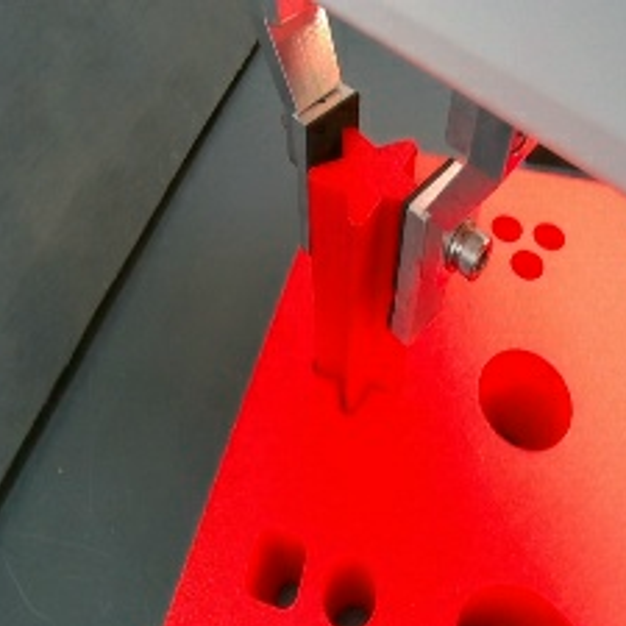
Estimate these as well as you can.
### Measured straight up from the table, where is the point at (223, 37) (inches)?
0.8 inches.

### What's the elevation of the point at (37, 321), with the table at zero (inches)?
1.0 inches.

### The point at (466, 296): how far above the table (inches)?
1.9 inches.

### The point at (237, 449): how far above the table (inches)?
1.9 inches.

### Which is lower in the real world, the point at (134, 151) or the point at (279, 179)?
The point at (279, 179).

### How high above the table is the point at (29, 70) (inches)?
3.2 inches.

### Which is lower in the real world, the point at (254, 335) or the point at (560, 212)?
The point at (254, 335).

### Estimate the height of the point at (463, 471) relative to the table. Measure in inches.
1.9 inches.

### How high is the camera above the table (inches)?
7.7 inches.

